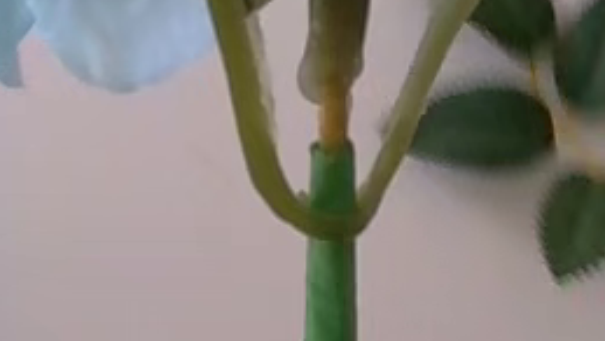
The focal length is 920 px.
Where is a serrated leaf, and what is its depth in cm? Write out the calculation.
Position in the image: (578, 220)
Opposite edges: (585, 174), (585, 272)
Span in the image = 272 − 174 = 98 px
True span ≈ 3.4 cm
Distance from the camera = focal length × true span / span in the image = 920 × 3.4 / 98 = 31.9 cm
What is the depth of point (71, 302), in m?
0.322
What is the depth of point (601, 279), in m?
0.317
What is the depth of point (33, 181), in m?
0.328
